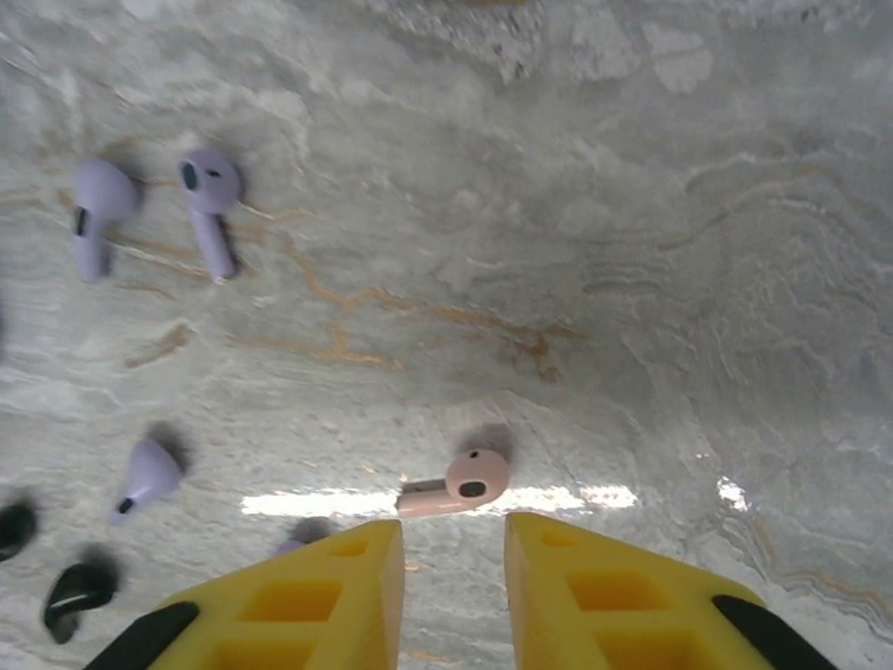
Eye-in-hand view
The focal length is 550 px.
From the end effector's own viewpoint, up or down to point at the lilac earbud at pixel (209, 177)?
up
I want to know the distance between the gripper fingertips and the pale pink earbud at pixel (476, 480).
3.2 cm
Is the lilac earbud at pixel (209, 177) leftward or rightward of the gripper?
left
From the tips of the fingers, how far forward along the approach axis is the lilac earbud at pixel (209, 177)?
6.1 cm
